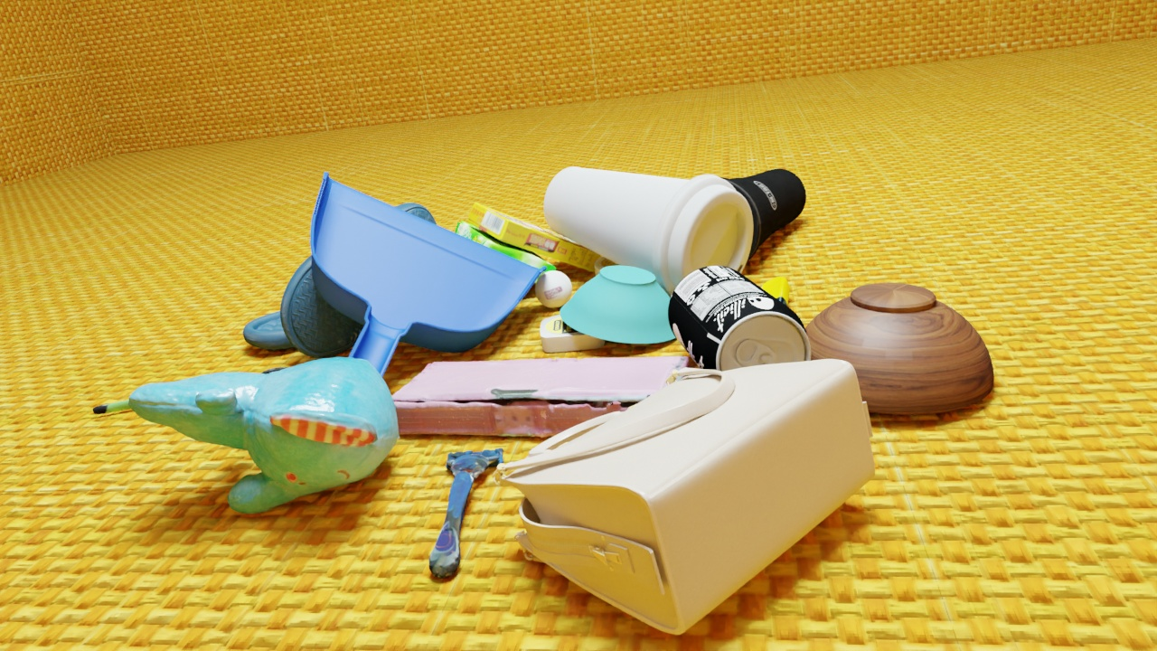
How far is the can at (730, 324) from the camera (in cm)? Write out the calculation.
Opposite edges: (668, 319), (800, 319)
Actual size parallel to the image plane ≈ 10.5 cm
Size in the image = 800 - 668 = 132 px
Focal length ≈ 830 px
Distance = focal length × actual size / size in the image = 830 × 10.5 / 132 = 66.0 cm
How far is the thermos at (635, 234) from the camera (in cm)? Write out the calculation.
Opposite edges: (545, 220), (754, 231)
Actual size parallel to the image plane ≈ 22.5 cm
Size in the image = √((754 - 545)² + (231 - 220)²) = 209 px
Distance = focal length × actual size / size in the image = 830 × 22.5 / 209 = 89.4 cm
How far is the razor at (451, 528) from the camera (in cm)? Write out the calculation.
Opposite edges: (484, 449), (433, 577)
Actual size parallel to the image plane ≈ 9.1 cm
Size in the image = √((484 - 433)² + (577 - 449)²) = 138 px
Distance = focal length × actual size / size in the image = 830 × 9.1 / 138 = 54.7 cm
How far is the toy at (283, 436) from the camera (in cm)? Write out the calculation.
Opposite edges: (136, 414), (382, 375)
Actual size parallel to the image plane ≈ 17.6 cm
Size in the image = √((382 - 136)² + (414 - 375)²) = 249 px
Distance = focal length × actual size / size in the image = 830 × 17.6 / 249 = 58.7 cm
